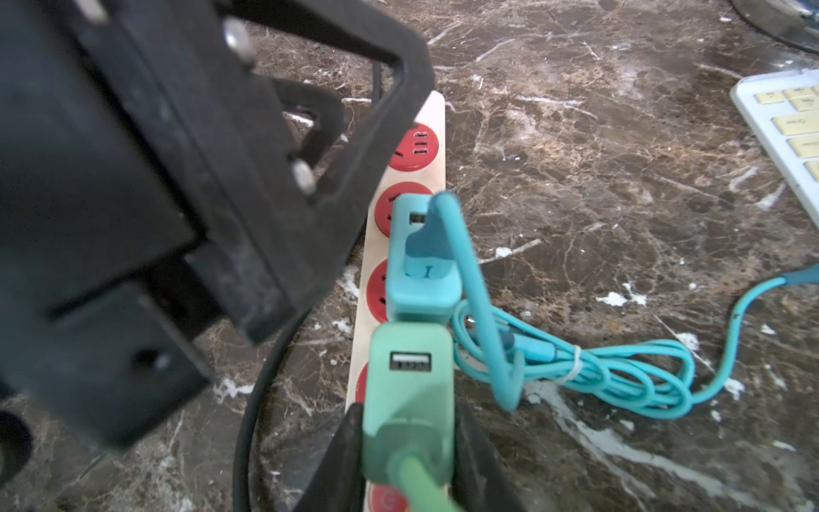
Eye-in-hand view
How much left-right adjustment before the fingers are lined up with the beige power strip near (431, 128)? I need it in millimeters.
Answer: right by 14 mm
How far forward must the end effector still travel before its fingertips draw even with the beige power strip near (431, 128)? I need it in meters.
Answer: approximately 0.140 m
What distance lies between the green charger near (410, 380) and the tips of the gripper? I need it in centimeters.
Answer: approximately 2.3 cm
